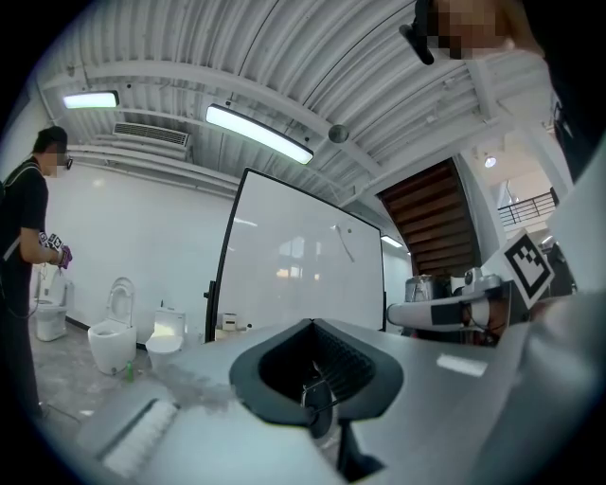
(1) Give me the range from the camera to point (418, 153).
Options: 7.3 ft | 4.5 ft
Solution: 4.5 ft
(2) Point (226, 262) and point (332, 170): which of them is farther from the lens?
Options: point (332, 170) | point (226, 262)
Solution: point (332, 170)
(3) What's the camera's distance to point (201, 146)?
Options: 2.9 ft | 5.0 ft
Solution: 5.0 ft
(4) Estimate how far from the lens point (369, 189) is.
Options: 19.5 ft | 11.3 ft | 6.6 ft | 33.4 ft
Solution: 6.6 ft
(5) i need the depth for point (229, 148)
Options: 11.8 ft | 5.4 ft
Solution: 5.4 ft
